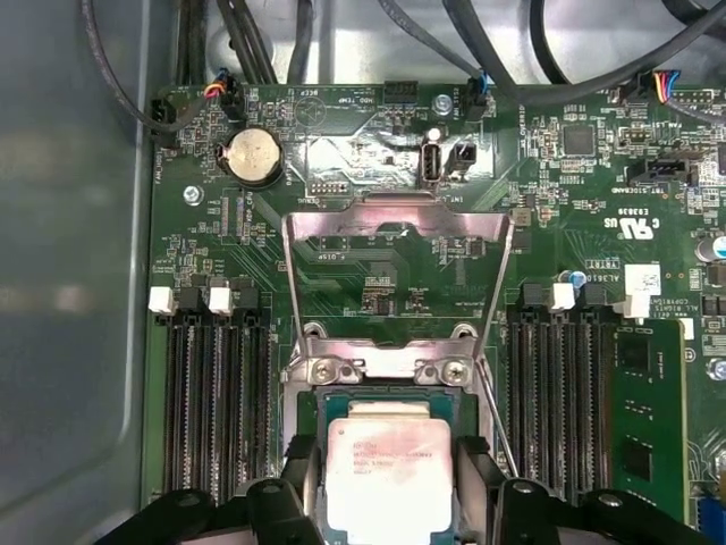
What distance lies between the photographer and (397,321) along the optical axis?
16.6 centimetres

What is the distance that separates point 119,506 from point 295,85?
16.5cm

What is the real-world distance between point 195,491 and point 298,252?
0.09 metres

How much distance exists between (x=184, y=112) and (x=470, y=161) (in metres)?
0.11

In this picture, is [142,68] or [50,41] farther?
[142,68]

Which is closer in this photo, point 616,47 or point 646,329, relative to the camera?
point 646,329

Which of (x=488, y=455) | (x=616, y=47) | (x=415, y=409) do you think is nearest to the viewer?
(x=488, y=455)

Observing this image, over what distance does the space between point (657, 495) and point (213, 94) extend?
0.626ft

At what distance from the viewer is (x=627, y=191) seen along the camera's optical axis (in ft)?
0.55

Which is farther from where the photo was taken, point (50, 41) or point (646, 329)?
point (646, 329)

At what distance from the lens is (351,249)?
16.8 centimetres

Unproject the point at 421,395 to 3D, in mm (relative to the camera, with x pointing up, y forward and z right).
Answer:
(-42, 159, 22)

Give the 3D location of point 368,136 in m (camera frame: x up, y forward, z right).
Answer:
(0.053, 0.171, 0.003)

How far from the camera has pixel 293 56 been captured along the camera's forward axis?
0.19 metres

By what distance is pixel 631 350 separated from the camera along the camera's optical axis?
147 mm

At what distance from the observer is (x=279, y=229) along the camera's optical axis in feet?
0.55

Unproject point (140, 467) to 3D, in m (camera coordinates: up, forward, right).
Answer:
(-0.070, 0.164, -0.081)

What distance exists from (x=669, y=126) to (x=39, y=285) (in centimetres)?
21.7

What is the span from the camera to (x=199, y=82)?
188 millimetres

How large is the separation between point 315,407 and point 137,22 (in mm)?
155

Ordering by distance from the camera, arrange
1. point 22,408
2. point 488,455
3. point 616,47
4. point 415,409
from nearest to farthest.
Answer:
point 22,408
point 488,455
point 415,409
point 616,47

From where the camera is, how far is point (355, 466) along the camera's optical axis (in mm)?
155

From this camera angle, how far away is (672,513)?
0.13 metres
